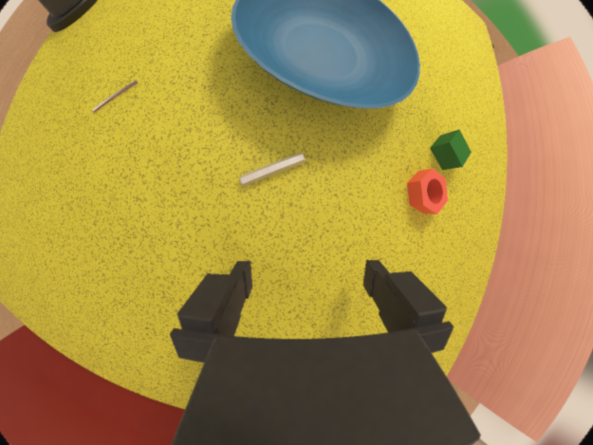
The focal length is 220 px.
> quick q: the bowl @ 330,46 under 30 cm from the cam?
Yep.
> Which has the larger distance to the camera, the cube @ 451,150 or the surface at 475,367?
The surface at 475,367.
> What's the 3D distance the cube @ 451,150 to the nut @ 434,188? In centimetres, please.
Approximately 4.4 cm.
